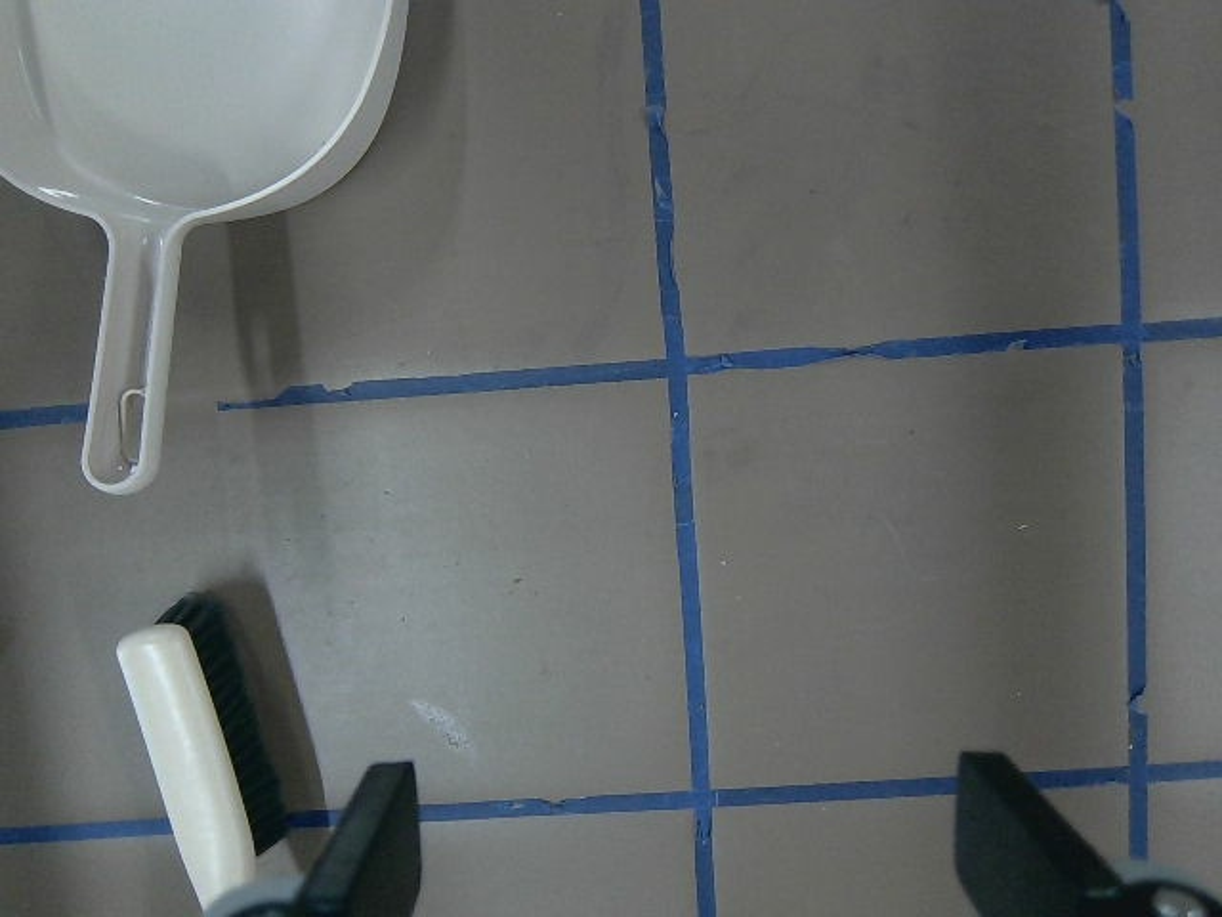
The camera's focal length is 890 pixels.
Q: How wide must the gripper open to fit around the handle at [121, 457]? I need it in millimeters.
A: 32 millimeters
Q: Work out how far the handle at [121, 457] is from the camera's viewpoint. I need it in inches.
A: 16.1 inches
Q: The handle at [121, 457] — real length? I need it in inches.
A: 5.2 inches
